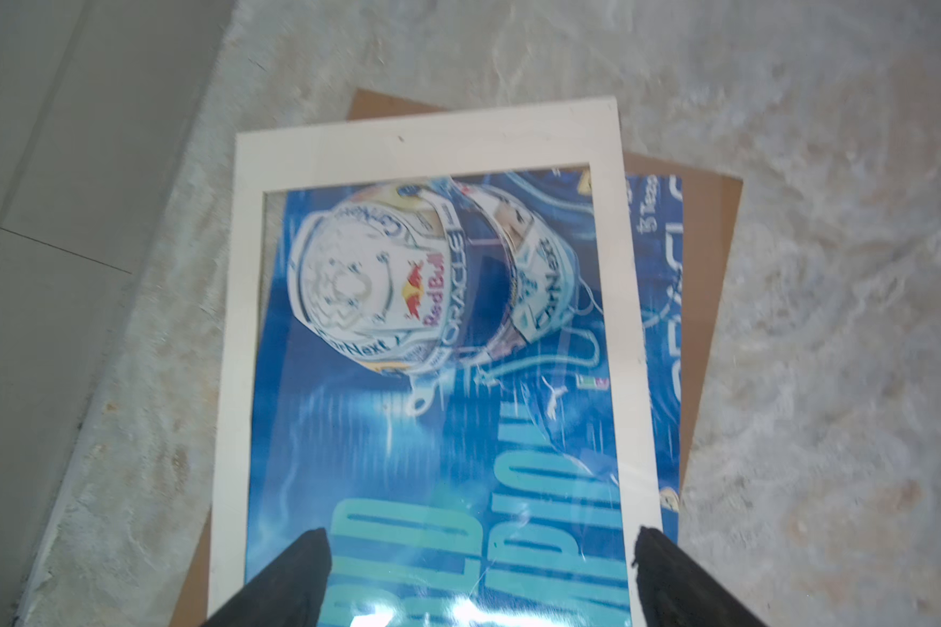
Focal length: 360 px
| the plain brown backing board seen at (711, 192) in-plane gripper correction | 171 mm to the right; 60 mm up. |
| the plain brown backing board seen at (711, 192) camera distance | 262 mm. |
